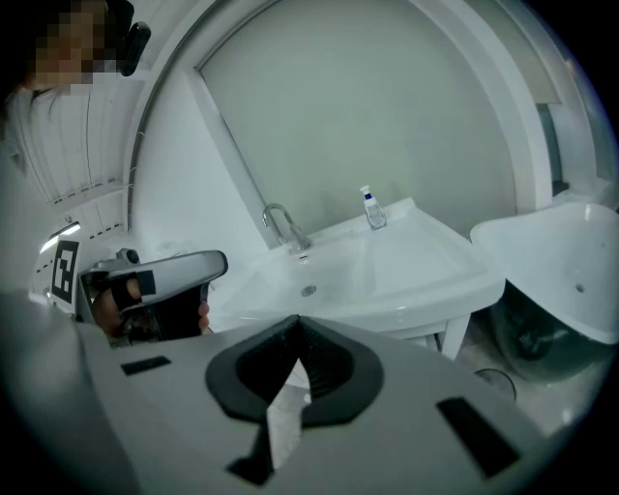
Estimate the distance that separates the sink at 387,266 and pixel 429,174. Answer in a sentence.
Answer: The 3D distance between the sink at 387,266 and pixel 429,174 comes to 62.3 centimetres.
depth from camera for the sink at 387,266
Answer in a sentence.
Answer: Along the camera's viewing axis, the sink at 387,266 is 28.9 centimetres out.
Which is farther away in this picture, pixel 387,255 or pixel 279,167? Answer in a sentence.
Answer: Of pixel 387,255 and pixel 279,167, the one sitting further away is pixel 279,167.
